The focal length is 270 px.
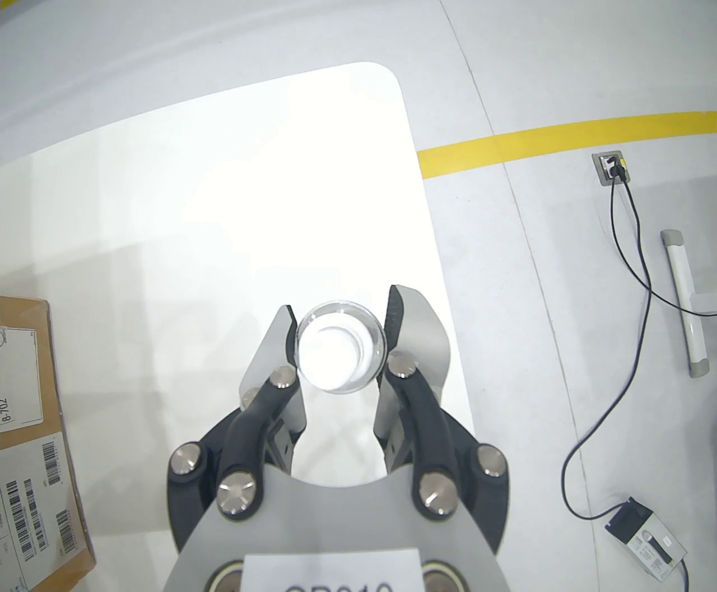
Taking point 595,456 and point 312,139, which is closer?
point 312,139

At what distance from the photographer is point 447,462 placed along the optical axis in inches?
2.53

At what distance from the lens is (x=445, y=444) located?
6.8cm

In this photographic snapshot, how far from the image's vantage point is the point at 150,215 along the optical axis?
225 millimetres

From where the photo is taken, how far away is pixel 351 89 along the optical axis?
0.22 meters

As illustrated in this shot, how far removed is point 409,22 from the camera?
0.94 meters

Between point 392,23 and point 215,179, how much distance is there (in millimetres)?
1218

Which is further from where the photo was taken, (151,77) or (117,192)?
(151,77)

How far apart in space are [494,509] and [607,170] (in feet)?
4.01

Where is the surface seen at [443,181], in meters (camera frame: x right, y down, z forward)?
(0.287, -0.353, 0.815)

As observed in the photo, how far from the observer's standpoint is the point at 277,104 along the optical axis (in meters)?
0.22

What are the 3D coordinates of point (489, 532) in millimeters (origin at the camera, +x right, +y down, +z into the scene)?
(32, 52, 59)

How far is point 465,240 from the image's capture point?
0.79m

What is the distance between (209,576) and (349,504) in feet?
0.10

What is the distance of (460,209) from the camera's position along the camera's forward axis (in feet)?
2.63

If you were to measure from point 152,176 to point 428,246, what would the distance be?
0.24 metres

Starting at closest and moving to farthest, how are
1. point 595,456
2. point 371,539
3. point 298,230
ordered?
1. point 371,539
2. point 298,230
3. point 595,456

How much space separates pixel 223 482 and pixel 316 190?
20.5 cm

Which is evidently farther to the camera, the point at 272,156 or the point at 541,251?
the point at 541,251

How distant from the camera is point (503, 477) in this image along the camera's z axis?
0.06 meters

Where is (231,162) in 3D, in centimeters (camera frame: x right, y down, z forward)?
(-9.9, -11.3, 22.3)

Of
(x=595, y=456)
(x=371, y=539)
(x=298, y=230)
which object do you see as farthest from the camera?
(x=595, y=456)

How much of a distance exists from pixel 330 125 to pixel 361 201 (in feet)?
0.24
